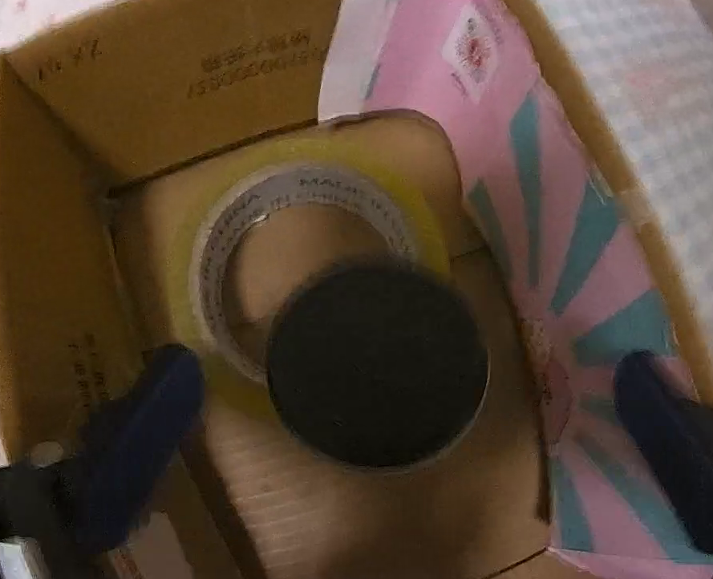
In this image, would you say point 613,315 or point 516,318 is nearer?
point 613,315

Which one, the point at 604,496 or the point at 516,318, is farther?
the point at 516,318

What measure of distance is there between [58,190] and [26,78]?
0.041 meters

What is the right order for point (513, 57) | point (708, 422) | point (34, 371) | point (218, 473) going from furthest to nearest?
point (218, 473)
point (513, 57)
point (34, 371)
point (708, 422)

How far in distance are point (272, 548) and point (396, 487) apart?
0.183 ft

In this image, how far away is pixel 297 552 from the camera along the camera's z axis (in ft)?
0.577

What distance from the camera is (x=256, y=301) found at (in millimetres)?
193

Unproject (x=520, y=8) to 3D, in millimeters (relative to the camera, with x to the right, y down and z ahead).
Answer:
(50, -86, 129)

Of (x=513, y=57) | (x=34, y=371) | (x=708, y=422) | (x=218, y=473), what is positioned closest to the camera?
(x=708, y=422)

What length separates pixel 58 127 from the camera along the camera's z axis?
0.153 metres

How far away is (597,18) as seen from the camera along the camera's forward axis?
0.800 feet

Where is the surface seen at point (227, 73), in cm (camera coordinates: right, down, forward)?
(-5.0, -7.9, 16.8)

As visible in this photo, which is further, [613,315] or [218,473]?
[218,473]

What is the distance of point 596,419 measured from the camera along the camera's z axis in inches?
5.68

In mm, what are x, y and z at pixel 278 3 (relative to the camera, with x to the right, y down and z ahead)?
(-29, -96, 148)

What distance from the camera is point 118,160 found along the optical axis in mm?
185

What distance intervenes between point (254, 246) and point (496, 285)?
10.1 cm

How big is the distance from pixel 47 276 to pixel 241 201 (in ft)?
0.257

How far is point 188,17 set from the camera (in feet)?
0.455

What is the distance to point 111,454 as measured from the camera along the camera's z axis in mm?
74

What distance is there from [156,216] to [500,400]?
6.40 inches

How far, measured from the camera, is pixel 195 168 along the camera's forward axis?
8.09 inches

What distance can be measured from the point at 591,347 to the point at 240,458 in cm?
13.5
